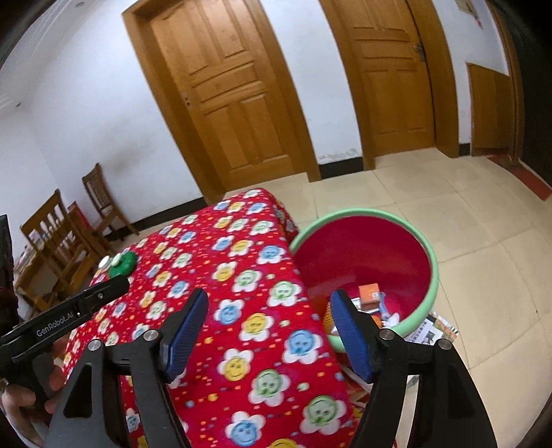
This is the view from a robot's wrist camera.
range offset point (383,202) behind the orange box at (369,295) ... 30.4 inches
true distance point (156,112) to the orange box at (369,295) ... 68.6 inches
measured depth of point (229,232) ... 15.3 inches
farther item, point (99,211) vs point (297,352) ... point (99,211)
distance from camera to point (153,267) ... 15.0 inches
point (156,112)/point (305,231) farther from lens ... point (156,112)
